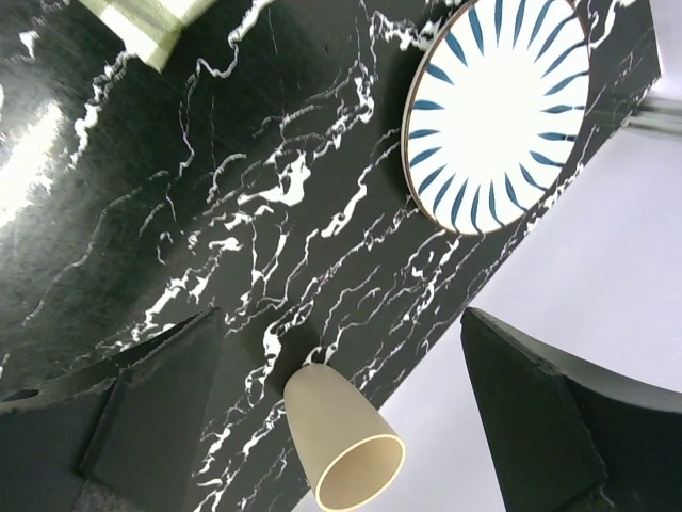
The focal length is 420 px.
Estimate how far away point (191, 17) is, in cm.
21.9
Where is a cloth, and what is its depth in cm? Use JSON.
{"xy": [150, 26], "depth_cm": 20.2}
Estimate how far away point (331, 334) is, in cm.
38.7
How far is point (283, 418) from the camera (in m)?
0.405
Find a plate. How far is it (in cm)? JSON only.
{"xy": [493, 116], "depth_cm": 35.6}
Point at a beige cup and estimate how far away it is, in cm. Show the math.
Pixel: (346, 469)
Edges: (301, 463), (370, 405)
Size in the image = sqrt((370 - 301)^2 + (463 - 405)^2) = 90 px
True size ≈ 6.9 cm
Distance from the camera = focal length * true size / size in the image = 420 * 6.9 / 90 = 32.2 cm
